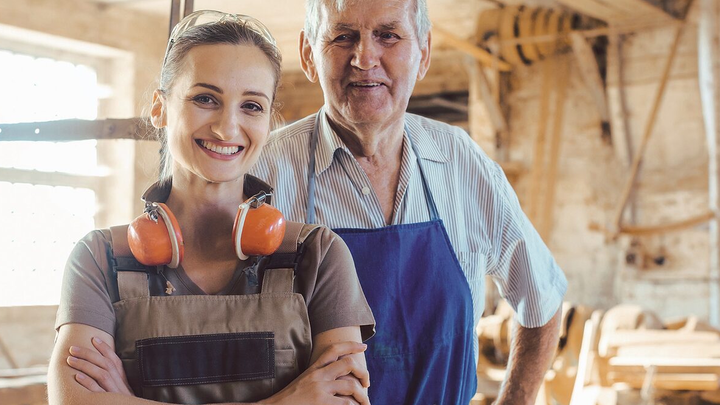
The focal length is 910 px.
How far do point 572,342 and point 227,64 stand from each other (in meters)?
4.63

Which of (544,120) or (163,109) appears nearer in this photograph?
(163,109)

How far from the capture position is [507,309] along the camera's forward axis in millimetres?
6289

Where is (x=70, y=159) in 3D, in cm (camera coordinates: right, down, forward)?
(-272, -40, 844)

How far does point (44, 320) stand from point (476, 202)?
20.9 ft

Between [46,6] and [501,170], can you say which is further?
[46,6]

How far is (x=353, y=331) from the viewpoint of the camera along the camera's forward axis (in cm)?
156

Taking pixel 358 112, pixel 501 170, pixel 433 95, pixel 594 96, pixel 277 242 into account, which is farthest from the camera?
pixel 433 95

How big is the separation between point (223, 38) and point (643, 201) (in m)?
6.33

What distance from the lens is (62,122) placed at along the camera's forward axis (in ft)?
8.15

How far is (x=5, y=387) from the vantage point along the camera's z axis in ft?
16.1

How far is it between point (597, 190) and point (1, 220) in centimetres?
509

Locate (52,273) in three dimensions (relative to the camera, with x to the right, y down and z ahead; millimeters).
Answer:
(-2780, 645, 8091)

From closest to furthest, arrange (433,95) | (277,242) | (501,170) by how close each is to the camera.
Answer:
(277,242)
(501,170)
(433,95)

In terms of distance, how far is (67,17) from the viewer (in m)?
8.13

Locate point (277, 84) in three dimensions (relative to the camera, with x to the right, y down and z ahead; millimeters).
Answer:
(-159, -228, 1750)

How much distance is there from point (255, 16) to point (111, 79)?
5.30ft

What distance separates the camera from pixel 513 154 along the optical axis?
8.09 metres

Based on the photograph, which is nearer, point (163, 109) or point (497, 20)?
point (163, 109)

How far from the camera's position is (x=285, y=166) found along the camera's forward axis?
2083 millimetres

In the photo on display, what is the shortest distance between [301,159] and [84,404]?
2.85 feet

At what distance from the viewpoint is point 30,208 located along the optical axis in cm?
796

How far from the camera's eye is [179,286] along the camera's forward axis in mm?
1548
